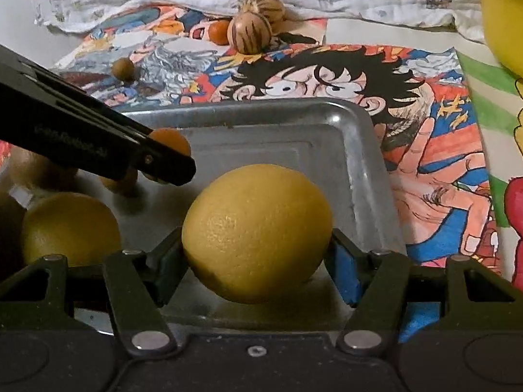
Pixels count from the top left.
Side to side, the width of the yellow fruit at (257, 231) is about 52 mm.
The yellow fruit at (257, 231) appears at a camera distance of 113 mm.
